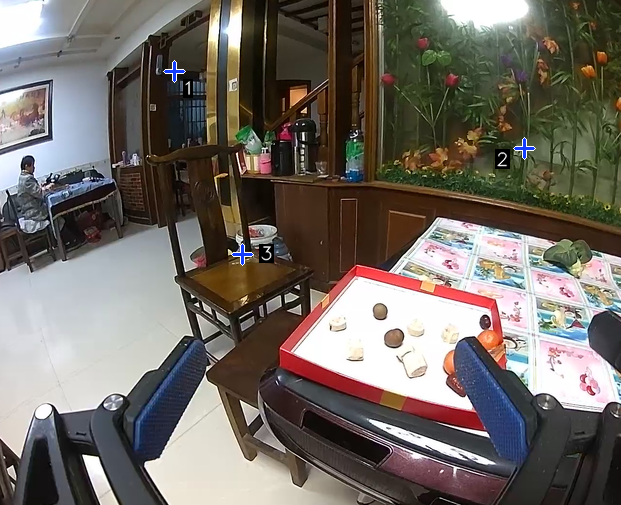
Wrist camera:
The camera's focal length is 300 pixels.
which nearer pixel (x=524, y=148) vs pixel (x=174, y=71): pixel (x=524, y=148)
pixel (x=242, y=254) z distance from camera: 135.3 cm
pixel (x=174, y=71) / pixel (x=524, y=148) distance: 465.4 cm
